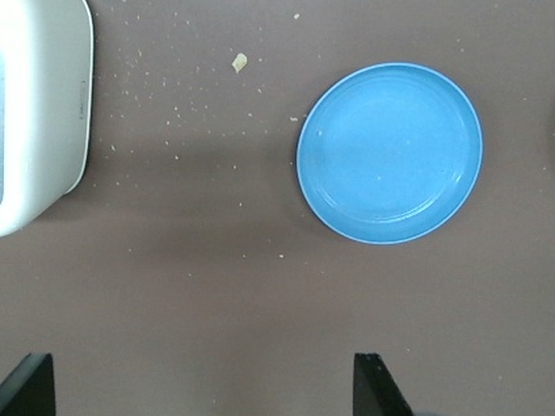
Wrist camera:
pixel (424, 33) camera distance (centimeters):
53.2
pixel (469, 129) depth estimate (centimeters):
55.2
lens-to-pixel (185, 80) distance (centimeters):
52.6
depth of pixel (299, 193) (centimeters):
57.8
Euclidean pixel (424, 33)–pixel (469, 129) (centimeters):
11.2
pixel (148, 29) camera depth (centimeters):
50.6
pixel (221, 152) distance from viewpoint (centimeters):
55.6
